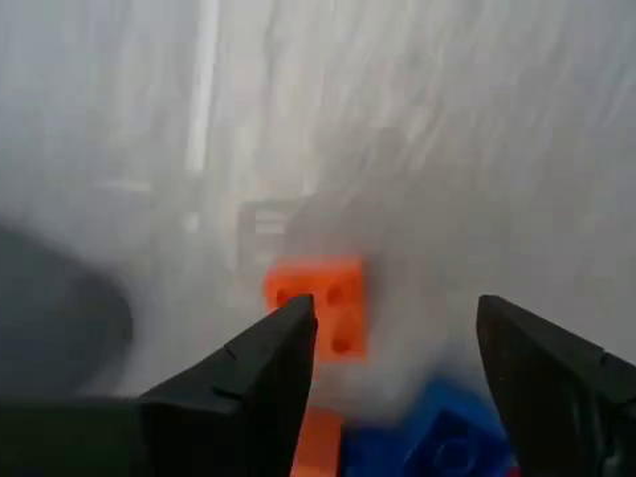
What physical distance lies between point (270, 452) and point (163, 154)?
0.12 m

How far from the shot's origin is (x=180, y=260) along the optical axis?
6.42 inches

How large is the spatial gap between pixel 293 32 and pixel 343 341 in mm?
106

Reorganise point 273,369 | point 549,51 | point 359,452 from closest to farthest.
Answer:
point 273,369, point 549,51, point 359,452

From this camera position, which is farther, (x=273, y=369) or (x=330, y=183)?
(x=330, y=183)

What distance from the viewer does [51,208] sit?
0.540 feet

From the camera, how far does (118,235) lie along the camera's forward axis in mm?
164

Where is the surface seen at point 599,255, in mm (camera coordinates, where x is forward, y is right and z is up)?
(145, 100, -6)

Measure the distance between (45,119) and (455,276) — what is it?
0.16 meters

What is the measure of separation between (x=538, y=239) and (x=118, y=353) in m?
0.16

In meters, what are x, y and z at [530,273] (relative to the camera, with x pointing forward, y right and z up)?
(0.149, 0.076, -0.013)

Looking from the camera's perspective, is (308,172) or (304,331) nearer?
(304,331)

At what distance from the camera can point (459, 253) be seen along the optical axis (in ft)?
0.49

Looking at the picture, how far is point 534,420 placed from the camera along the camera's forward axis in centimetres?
7.1

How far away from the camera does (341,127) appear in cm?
14.9

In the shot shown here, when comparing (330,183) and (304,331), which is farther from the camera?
(330,183)

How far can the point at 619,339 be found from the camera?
15.0 cm

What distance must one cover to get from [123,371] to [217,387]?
0.13 metres

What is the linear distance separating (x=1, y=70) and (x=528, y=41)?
0.18 metres

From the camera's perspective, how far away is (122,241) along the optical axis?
164 mm

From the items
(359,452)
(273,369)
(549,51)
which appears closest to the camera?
(273,369)

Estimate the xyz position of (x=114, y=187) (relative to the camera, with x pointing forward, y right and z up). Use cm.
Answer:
(16.1, -7.4, 1.9)

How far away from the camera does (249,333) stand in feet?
0.27
